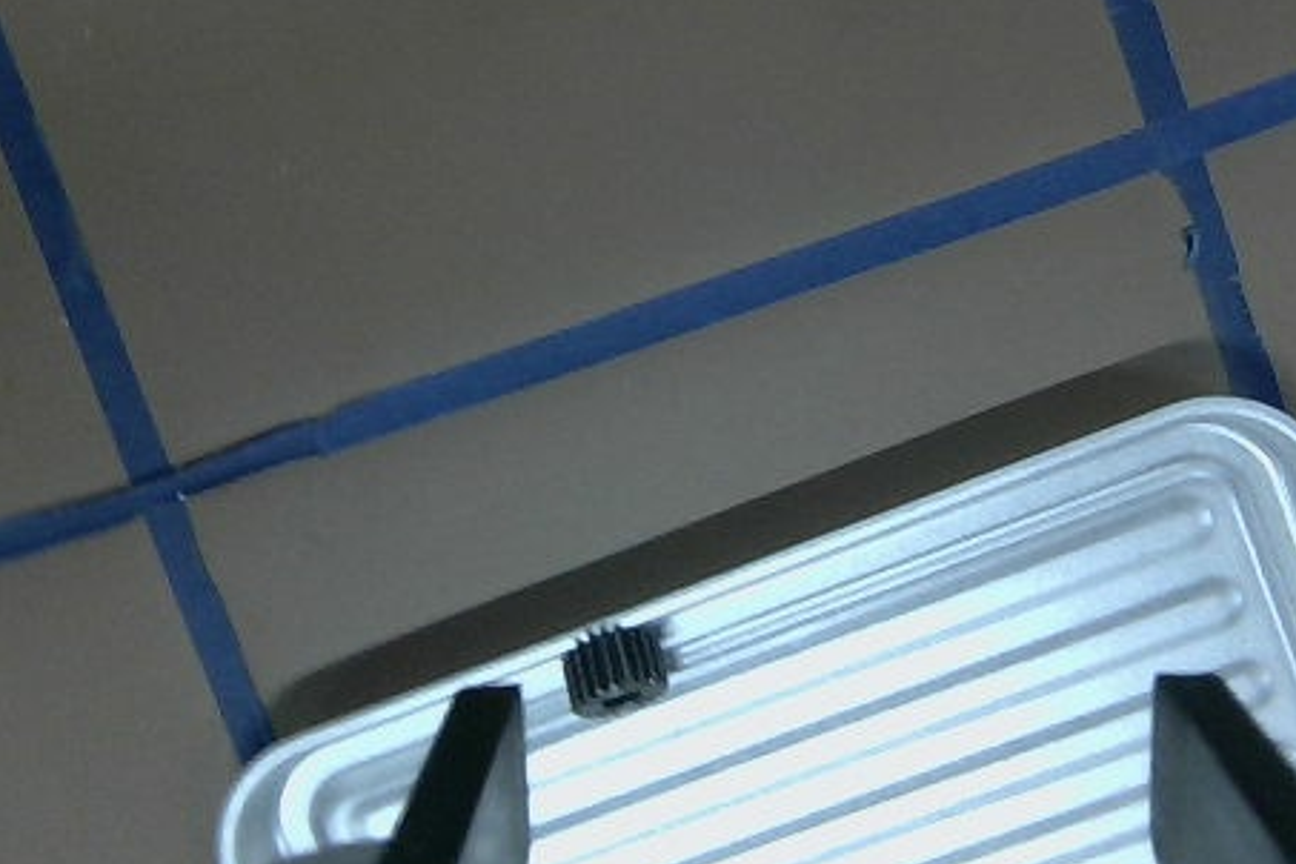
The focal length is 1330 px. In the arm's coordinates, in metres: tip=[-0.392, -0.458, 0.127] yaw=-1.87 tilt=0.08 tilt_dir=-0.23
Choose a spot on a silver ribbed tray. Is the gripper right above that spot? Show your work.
Silver ribbed tray: pixel (896, 742)
Spot straight below the gripper: (795, 498)
Offset right in the image ≈ 0.021 m
Offset up in the image ≈ -0.055 m
Image right, in the arm's axes = (cos(yaw), sin(yaw)) = (cos(-1.87), sin(-1.87)) = (-0.295, -0.956)
Image up, in the arm's axes = (-sin(yaw), cos(yaw)) = (0.956, -0.295)
Move = offset right × image right + offset up × image up = 0.021 × (-0.295, -0.956) + (-0.055) × (0.956, -0.295) = (-0.059, -0.004) m
New position = tip + move = (-0.392, -0.458) + (-0.059, -0.004) = (-0.451, -0.462) m
Distance to move = √((-0.059)² + (-0.004)²) = 0.059 m
Lined up (within 0.02 m)? 0.059 ≥ 0.02, so no
